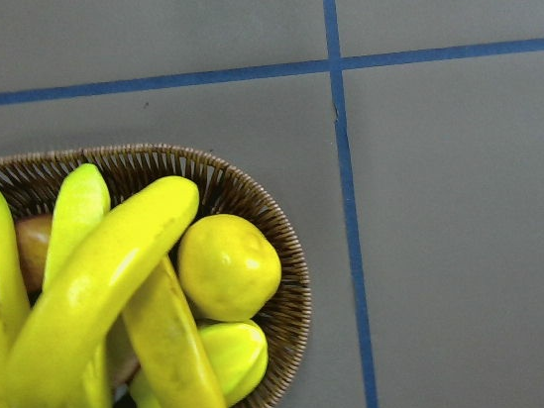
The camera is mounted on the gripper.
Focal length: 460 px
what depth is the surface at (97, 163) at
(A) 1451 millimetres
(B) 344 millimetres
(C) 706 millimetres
B
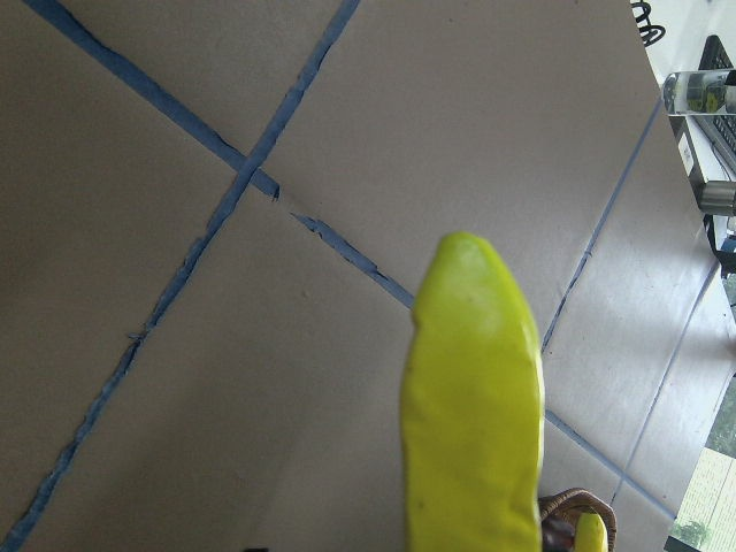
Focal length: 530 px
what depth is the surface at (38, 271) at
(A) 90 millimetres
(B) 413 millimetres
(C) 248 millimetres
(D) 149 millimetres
C
